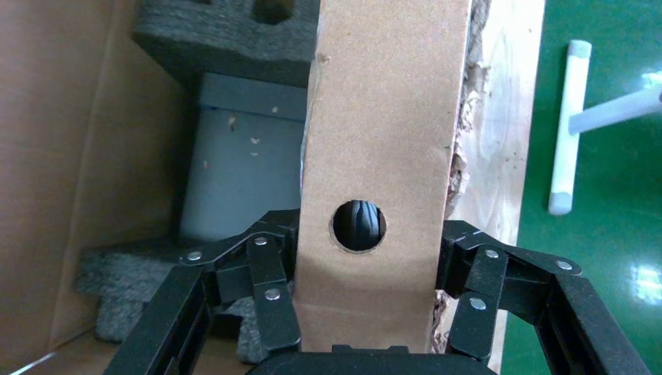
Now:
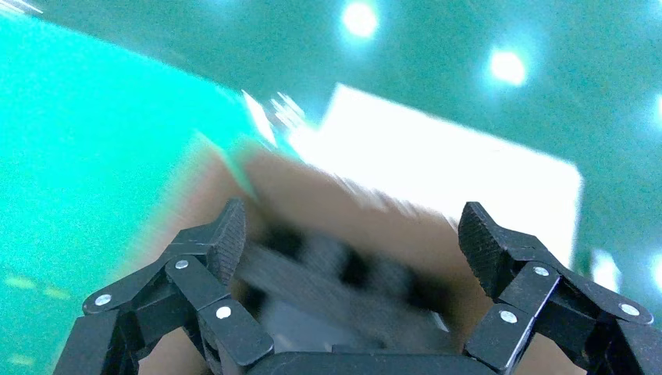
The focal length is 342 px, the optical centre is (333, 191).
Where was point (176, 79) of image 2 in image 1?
out of view
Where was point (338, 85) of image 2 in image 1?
out of view
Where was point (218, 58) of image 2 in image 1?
out of view
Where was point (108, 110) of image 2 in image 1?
out of view
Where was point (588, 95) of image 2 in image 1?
out of view
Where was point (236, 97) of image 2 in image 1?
out of view
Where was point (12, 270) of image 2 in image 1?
out of view
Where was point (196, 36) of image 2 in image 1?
out of view
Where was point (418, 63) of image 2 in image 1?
out of view
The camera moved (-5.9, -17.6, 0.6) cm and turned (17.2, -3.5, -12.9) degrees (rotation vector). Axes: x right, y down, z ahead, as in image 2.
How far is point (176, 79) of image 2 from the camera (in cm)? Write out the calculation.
Same point in image 1: out of view, so can't triangulate
Depth by eye ≈ 49.5 cm
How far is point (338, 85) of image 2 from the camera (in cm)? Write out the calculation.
Same point in image 1: out of view, so can't triangulate
Depth by eye ≈ 48.7 cm
